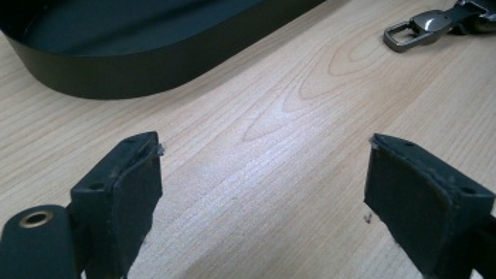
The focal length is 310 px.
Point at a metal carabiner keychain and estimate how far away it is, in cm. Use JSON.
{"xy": [495, 9], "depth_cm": 20.9}
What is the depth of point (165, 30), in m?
0.22
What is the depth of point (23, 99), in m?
0.18
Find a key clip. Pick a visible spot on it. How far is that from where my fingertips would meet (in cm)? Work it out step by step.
Where the fingertips would meet: at (260, 155), depth ~ 11.4 cm
Key clip: at (431, 24), depth ~ 20.5 cm
Forward = object depth - fingertip depth = 20.5 - 11.4 = 9.1 cm
Right of the fingertips ~ 12.3 cm
Down from the fingertips ~ -8.2 cm
Straight-line distance = sqrt(forward**2 + right**2 + down**2) = sqrt(9.1**2 + 12.3**2 + (-8.2)**2) = 17.4 cm
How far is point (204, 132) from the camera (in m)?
0.16
